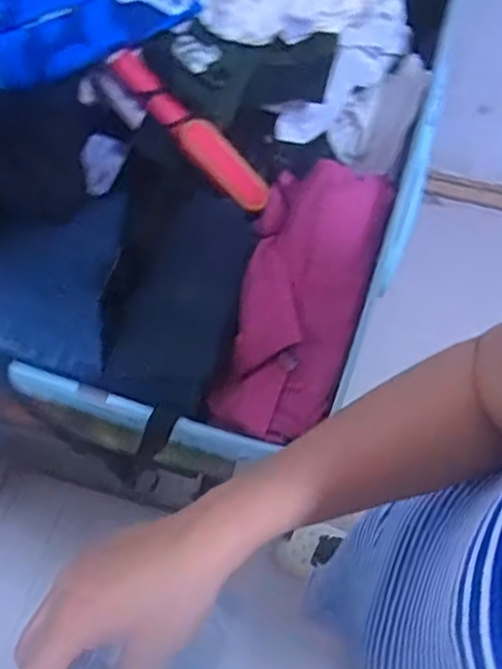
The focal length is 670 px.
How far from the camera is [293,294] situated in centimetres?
65.7

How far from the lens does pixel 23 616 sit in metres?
1.38

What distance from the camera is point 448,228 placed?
5.723 feet

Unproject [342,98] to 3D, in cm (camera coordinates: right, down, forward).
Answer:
(11.4, -29.4, 85.8)

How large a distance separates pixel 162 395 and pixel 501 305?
4.447ft

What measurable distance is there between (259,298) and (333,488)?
32.5 centimetres

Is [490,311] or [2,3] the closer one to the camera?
[2,3]

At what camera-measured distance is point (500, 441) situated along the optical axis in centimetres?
39.2

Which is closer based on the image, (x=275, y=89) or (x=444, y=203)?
(x=275, y=89)

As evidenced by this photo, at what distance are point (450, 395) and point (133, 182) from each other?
531 mm

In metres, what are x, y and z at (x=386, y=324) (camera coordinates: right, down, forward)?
(0.362, -0.026, 1.809)

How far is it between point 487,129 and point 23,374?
50.32 inches

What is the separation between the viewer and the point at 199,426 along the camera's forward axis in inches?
23.31

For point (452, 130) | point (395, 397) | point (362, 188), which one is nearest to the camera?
point (395, 397)

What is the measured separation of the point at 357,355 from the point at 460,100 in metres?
0.69

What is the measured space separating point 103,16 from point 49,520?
1091 millimetres

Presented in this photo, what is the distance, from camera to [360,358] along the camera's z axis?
1.84 m

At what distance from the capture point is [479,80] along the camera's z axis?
4.674 ft

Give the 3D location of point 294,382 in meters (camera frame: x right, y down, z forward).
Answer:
(0.042, 0.047, 0.652)

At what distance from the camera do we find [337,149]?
87.8 cm

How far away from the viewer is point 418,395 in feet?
1.28

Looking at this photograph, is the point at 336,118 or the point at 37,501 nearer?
the point at 336,118

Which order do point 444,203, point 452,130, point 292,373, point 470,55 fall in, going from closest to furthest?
1. point 292,373
2. point 470,55
3. point 452,130
4. point 444,203
